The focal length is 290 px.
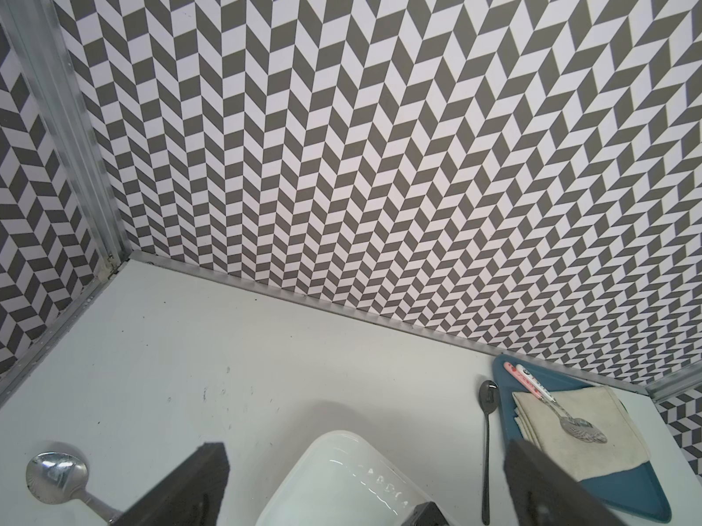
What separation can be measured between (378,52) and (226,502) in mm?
501

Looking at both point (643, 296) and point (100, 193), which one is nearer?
point (100, 193)

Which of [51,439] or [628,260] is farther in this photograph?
[628,260]

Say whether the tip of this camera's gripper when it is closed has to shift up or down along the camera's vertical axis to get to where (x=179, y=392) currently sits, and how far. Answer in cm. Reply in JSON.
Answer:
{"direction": "down", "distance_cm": 11.2}

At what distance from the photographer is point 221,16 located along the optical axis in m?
0.306

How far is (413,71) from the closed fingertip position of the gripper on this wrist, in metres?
0.349

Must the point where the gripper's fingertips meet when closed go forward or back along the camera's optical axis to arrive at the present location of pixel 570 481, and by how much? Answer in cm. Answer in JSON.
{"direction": "back", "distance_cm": 2.6}

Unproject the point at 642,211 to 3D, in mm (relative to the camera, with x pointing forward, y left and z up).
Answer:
(418, -406, 68)

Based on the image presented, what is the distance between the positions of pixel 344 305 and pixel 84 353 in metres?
0.399

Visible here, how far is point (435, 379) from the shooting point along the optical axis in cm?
52.6

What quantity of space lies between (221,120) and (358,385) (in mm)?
408

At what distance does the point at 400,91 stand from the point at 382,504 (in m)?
0.480

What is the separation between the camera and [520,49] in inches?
12.32

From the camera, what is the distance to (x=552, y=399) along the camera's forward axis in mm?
548

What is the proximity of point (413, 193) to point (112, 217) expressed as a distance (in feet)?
1.525

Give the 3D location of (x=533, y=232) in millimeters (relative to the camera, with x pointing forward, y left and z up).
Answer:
(449, -275, 43)

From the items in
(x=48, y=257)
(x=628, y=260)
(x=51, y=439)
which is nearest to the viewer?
(x=51, y=439)

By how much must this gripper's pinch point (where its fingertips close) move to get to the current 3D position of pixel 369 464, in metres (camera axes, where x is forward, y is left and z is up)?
(0.276, -0.025, -0.191)

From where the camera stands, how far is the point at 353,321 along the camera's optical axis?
22.09 inches

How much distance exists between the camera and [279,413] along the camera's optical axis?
409 mm

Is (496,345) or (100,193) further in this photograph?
(496,345)

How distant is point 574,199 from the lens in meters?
0.413

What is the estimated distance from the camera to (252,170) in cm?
40.6

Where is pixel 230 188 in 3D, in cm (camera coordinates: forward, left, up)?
(42.4, 17.3, 9.9)

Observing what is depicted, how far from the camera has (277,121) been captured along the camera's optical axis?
36.5 cm

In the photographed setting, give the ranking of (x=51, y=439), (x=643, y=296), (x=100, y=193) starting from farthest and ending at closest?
(x=643, y=296) → (x=100, y=193) → (x=51, y=439)

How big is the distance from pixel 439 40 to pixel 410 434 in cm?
48.1
